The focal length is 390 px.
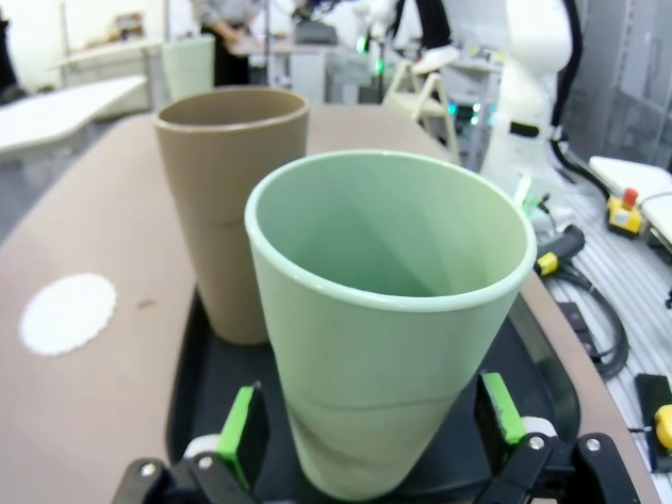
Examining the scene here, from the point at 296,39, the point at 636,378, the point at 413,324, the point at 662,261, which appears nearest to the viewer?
the point at 413,324

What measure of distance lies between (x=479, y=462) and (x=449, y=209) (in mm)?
155

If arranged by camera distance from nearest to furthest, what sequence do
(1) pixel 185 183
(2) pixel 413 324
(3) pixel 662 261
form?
(2) pixel 413 324 < (1) pixel 185 183 < (3) pixel 662 261

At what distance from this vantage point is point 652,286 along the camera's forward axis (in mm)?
561

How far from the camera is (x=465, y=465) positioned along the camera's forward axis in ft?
0.639

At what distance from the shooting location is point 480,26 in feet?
5.597

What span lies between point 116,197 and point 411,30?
2285 millimetres

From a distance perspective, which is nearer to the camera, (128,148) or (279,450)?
(279,450)

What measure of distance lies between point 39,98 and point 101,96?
1.423 feet

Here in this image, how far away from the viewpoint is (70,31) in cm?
298.2

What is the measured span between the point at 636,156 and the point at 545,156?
2.945 metres

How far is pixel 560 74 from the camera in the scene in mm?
560

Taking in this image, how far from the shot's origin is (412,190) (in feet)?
0.485

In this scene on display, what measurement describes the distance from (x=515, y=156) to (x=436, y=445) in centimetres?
59.5

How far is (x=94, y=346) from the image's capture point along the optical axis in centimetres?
25.0

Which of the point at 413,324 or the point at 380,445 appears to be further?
the point at 380,445

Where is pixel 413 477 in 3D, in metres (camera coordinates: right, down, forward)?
(0.044, 0.127, 0.191)

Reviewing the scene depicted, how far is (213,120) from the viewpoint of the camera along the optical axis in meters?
0.233

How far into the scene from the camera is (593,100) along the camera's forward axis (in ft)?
9.080

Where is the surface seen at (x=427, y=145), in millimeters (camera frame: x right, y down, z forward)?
(144, -169, 588)

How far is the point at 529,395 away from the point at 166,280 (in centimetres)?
30.1

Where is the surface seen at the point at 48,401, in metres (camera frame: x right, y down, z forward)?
(-0.203, 0.103, 0.205)

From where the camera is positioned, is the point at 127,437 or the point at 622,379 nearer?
the point at 127,437
